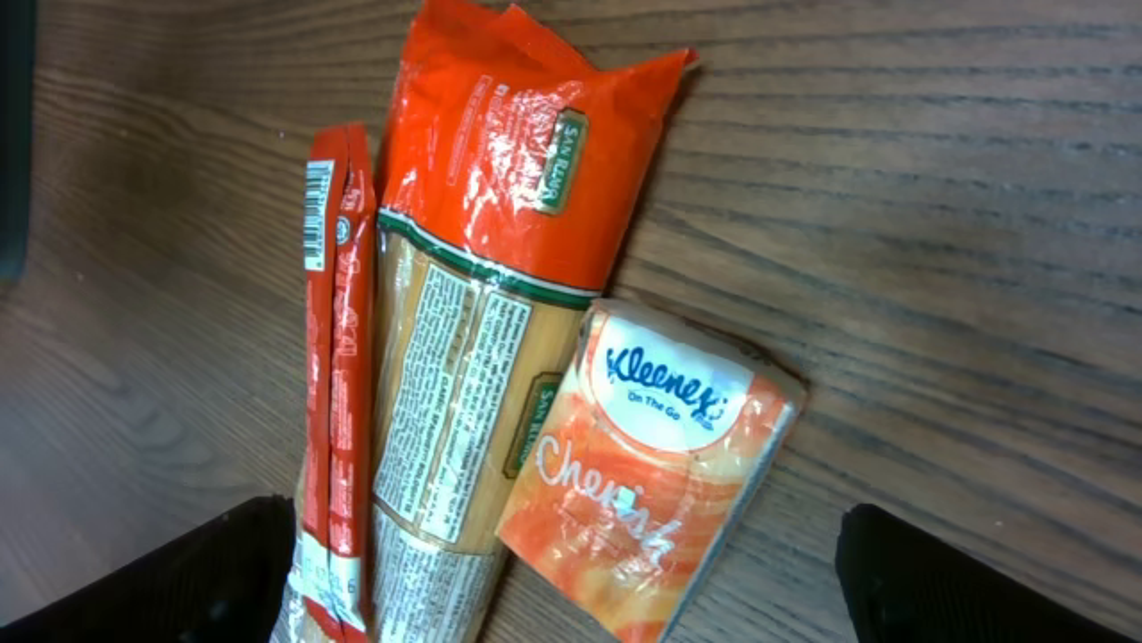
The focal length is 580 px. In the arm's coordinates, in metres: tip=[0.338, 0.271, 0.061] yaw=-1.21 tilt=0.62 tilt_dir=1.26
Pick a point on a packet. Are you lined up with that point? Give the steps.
Packet: at (675, 408)
Going straight down, the gripper lands at: (654, 466)
Gap right in the image ≈ 0.004 m
Gap up in the image ≈ 0.013 m
Image right, in the arm's axes = (cos(yaw), sin(yaw)) = (cos(-1.21), sin(-1.21)) = (0.353, -0.936)
Image up, in the arm's axes = (-sin(yaw), cos(yaw)) = (0.936, 0.353)
Move = gap right · image right + gap up · image up = 0.004 · (0.353, -0.936) + 0.013 · (0.936, 0.353) = (0.014, 0.001) m
Target = tip + move = (0.338, 0.271) + (0.014, 0.001) = (0.352, 0.272) m
Length of the move = √(0.014² + 0.001²) = 0.014 m
Lined up (within 0.02 m)? 0.014 < 0.02, so yes
